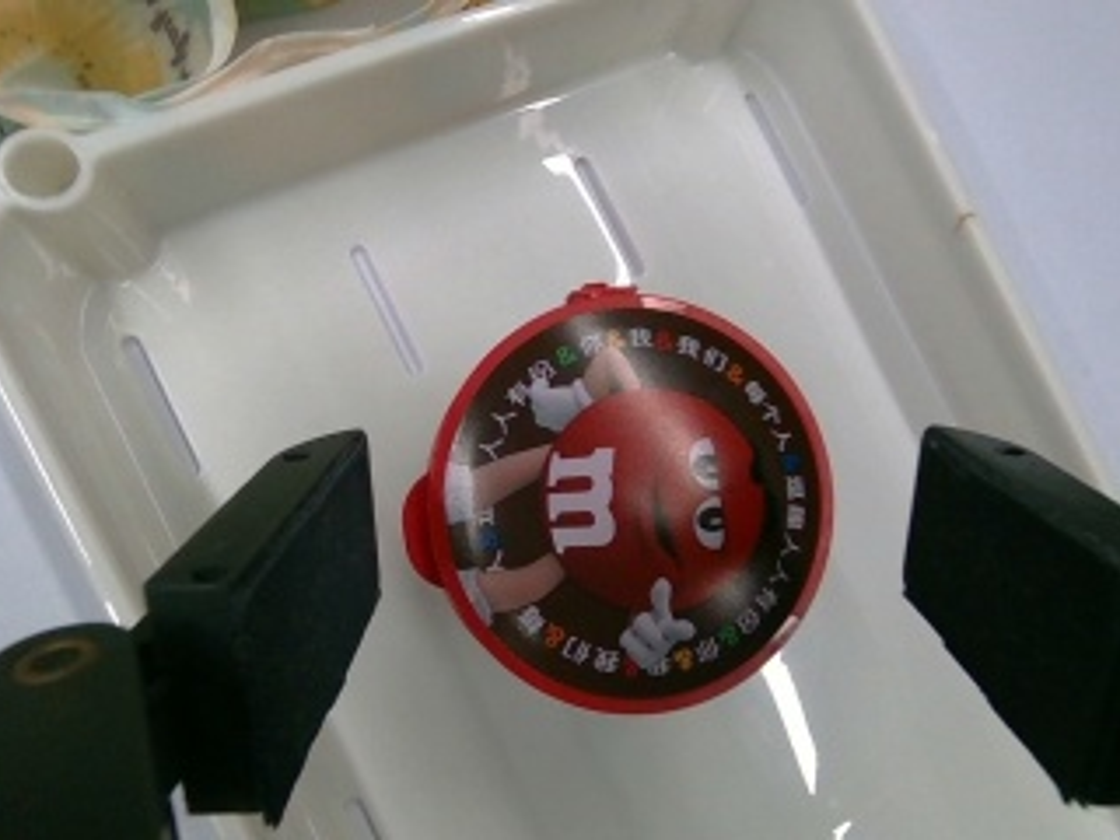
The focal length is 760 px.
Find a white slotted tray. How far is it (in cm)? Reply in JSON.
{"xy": [250, 267], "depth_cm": 18.1}
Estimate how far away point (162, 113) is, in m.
0.146
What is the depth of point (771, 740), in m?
0.193
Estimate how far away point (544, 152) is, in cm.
20.0
